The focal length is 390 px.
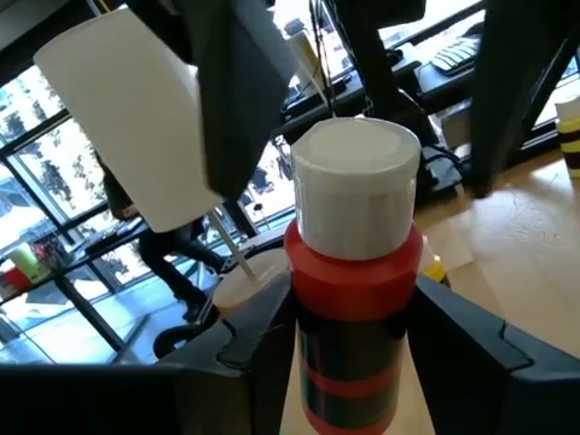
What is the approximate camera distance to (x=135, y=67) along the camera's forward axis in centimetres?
45.7

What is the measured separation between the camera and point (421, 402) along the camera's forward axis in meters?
0.307

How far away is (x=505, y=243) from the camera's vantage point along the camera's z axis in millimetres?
425

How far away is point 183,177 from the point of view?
19.84 inches

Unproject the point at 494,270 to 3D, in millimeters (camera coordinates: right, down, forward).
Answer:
(215, 55, 396)

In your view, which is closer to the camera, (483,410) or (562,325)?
(483,410)

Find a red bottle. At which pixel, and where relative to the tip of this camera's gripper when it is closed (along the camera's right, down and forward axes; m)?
(352,303), offset (-0.003, -0.001, -0.025)

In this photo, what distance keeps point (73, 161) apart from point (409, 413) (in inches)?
151.71

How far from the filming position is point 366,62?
0.497 metres

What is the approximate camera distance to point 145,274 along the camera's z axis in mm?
3949

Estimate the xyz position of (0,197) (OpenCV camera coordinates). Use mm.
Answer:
(-2664, -182, 3738)

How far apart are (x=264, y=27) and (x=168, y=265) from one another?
283.9 cm

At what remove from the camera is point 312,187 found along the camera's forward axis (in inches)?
3.05

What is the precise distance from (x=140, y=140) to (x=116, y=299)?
3.930m

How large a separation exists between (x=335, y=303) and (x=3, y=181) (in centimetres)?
445.0

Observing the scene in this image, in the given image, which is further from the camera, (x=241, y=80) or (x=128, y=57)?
(x=128, y=57)

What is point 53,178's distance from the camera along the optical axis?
3.622 meters

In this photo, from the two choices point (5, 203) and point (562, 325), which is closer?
point (562, 325)
